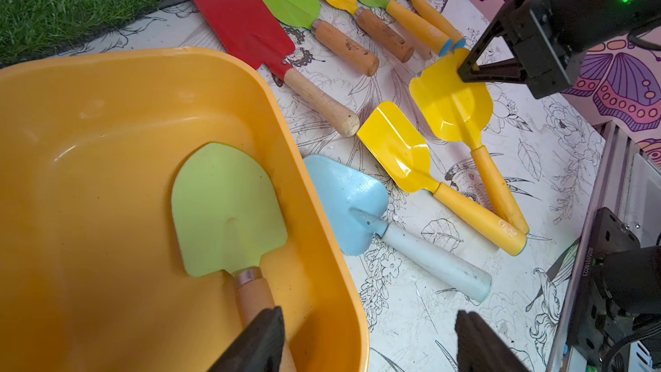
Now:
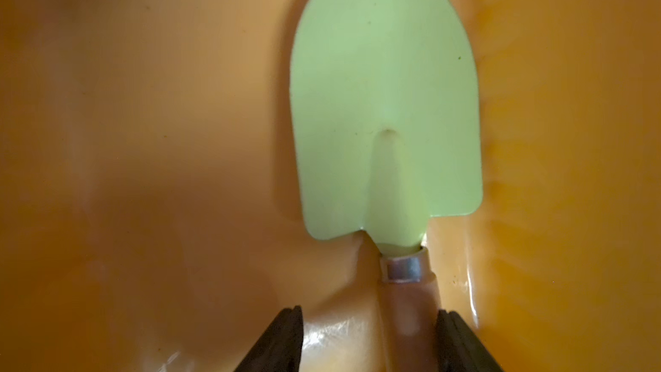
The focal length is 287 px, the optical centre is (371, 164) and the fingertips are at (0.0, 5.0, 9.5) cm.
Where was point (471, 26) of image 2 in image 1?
[262, 162]
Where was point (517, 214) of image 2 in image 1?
[301, 236]
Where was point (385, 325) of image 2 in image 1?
[238, 307]
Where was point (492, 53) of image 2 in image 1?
[273, 169]
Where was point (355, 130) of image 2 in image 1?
[211, 222]
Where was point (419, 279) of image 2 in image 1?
[252, 278]
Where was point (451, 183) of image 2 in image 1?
[269, 233]
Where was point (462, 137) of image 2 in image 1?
[270, 209]
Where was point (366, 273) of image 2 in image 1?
[228, 289]
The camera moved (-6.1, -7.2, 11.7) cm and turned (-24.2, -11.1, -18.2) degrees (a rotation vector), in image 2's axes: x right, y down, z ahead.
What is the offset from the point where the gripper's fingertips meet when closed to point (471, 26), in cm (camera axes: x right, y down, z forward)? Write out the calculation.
In image 1: (262, 162)
Lens distortion: small
Corrected for the turn = (262, 162) rotated by (24.2, 11.1, 18.2) degrees = (339, 9)
Disparity in x = 339 - 471 = -132 px
Pixels from centre = 339 - 371 = -32 px
Depth = (focal length * move right - pixels from centre * move ahead) / disparity = (287 * (-6.1) - (-32) * 11.7) / (-132) = (-1750.7 - (-374.4)) / (-132) = -1376.3 / (-132) = 10.4 cm
Right of the camera ≈ 3.7 cm
Down from the camera ≈ -4.7 cm
From the fingertips = (right, down, depth) - fingertips = (3.7, -4.7, 10.4) - (0.0, 5.0, 9.5) = (3.7, -9.7, 0.9) cm
Would the fingertips close on that exact spot? no
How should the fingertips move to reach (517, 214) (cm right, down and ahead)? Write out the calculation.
In image 1: (301, 236)
Lens distortion: small
Corrected for the turn = (301, 236) rotated by (24.2, 11.1, 18.2) degrees = (359, 98)
Disparity in x = 359 - 517 = -158 px
Pixels from centre = 359 - 371 = -12 px
Depth = (focal length * move right - pixels from centre * move ahead) / disparity = (287 * (-6.1) - (-12) * 11.7) / (-158) = (-1750.7 - (-140.4)) / (-158) = -1610.3 / (-158) = 10.2 cm
Right of the camera = (x - centre x) * depth / focal length = (517 - 371) * 10.2 / 287 = 5.2 cm
Down from the camera = (y - centre y) * depth / focal length = (214 - 164) * 10.2 / 287 = 1.8 cm
From the fingertips = (right, down, depth) - fingertips = (5.2, 1.8, 10.2) - (0.0, 5.0, 9.5) = (5.2, -3.2, 0.7) cm
Would the fingertips close on that exact spot? no
